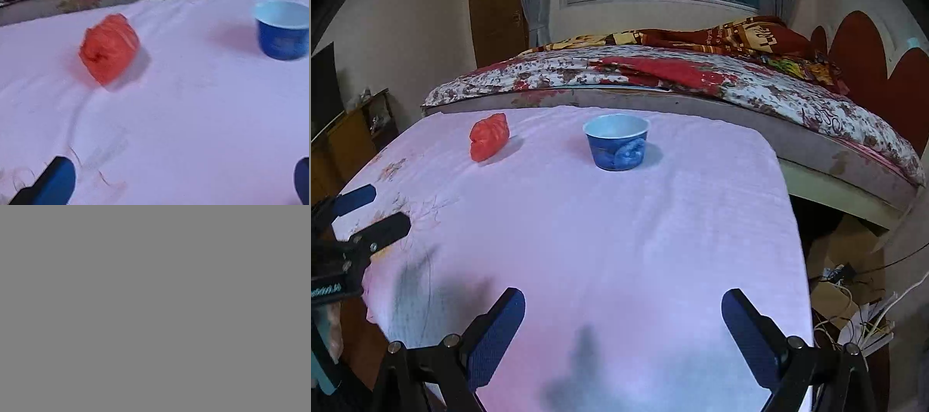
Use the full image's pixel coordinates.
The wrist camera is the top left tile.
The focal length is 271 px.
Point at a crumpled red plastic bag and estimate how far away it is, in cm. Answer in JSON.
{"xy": [108, 49], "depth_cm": 28.3}
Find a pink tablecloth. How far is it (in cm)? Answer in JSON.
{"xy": [190, 125], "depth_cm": 25.4}
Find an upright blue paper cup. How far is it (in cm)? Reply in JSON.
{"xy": [285, 30], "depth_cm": 28.7}
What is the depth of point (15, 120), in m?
0.28
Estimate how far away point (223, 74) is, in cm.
30.9
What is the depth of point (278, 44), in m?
0.30
